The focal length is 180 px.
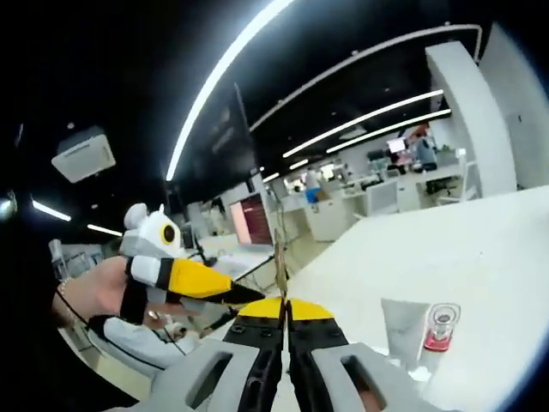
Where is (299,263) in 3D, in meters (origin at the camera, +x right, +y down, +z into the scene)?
(0.222, 0.765, 2.701)

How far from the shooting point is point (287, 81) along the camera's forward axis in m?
2.436

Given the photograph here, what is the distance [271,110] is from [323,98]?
1.113 meters

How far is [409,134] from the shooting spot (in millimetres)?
3913

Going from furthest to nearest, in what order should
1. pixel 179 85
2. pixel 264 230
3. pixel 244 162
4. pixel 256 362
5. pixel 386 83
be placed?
pixel 386 83 > pixel 179 85 > pixel 264 230 > pixel 244 162 > pixel 256 362

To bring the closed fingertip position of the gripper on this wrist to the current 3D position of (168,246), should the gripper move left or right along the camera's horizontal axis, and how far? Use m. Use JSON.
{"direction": "left", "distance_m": 0.154}

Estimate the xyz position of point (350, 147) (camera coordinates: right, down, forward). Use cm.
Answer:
(196.0, -198.9, 495.3)

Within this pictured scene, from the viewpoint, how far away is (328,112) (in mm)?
3694

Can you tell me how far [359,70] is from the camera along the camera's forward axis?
226.8 cm

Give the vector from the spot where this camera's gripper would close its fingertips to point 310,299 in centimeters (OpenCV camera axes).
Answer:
(6.7, 21.7, 39.7)

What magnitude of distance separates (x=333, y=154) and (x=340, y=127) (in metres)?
0.968

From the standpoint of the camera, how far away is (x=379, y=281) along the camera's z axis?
1.517ft

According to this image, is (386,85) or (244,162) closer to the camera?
(244,162)

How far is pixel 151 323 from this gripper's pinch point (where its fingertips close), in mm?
173

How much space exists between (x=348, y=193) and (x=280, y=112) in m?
2.196

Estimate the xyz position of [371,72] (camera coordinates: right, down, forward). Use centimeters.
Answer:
(159.9, -260.2, 229.7)

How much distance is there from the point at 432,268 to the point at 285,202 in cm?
352.2

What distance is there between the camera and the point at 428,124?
3.452 meters

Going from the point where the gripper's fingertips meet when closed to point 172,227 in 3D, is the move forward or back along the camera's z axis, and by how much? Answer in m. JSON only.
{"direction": "forward", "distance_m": 0.071}

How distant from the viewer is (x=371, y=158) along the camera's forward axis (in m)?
4.582

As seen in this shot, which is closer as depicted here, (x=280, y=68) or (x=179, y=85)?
(x=179, y=85)

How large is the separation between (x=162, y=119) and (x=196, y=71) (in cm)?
99.5

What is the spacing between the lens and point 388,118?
13.373 ft

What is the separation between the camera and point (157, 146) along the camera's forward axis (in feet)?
8.293

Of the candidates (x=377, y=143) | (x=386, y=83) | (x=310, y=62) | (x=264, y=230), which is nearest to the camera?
(x=264, y=230)

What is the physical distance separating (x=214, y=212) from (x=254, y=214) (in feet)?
11.567

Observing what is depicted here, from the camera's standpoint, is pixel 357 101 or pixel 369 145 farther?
pixel 369 145
